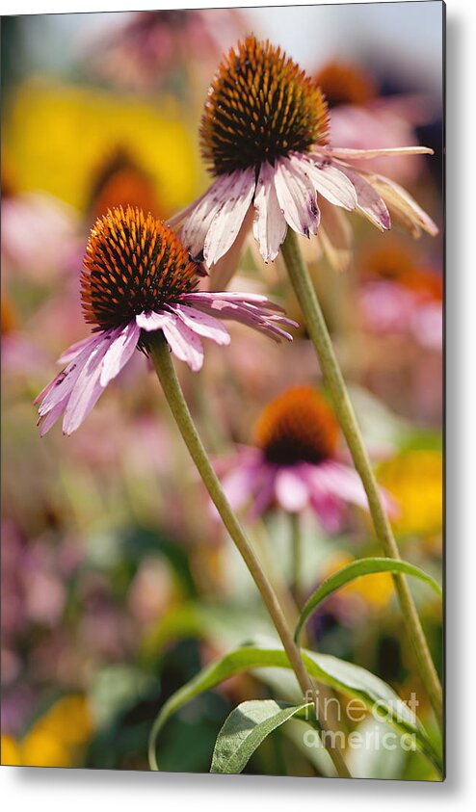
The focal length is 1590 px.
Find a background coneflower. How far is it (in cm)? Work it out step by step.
Position in the image: (295, 461)
Edges: (274, 400), (330, 531)
Span in pixels = sqrt((330 - 274)**2 + (531 - 400)**2) = 142 px
True span ~ 4.5 cm
Depth = focal length * true span / span in pixels = 1590 * 4.5 / 142 = 50.4 cm
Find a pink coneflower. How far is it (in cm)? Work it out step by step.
Position in the image: (280, 160)
Edges: (205, 106), (433, 233)
Span in pixels = sqrt((433 - 205)**2 + (233 - 106)**2) = 261 px
True span ~ 6.8 cm
Depth = focal length * true span / span in pixels = 1590 * 6.8 / 261 = 41.4 cm
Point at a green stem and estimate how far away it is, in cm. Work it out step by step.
Position in the image: (359, 456)
Edges: (290, 228), (440, 721)
Span in pixels = sqrt((440 - 290)**2 + (721 - 228)**2) = 515 px
True span ~ 13.0 cm
Depth = focal length * true span / span in pixels = 1590 * 13.0 / 515 = 40.1 cm
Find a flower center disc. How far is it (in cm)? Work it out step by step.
Position in the image: (260, 109)
Edges: (210, 163), (299, 66)
Span in pixels = sqrt((299 - 210)**2 + (163 - 66)**2) = 132 px
True span ~ 3.5 cm
Depth = focal length * true span / span in pixels = 1590 * 3.5 / 132 = 42.2 cm
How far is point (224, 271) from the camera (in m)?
0.43
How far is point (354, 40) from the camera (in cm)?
51.4
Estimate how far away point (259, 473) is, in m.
0.51
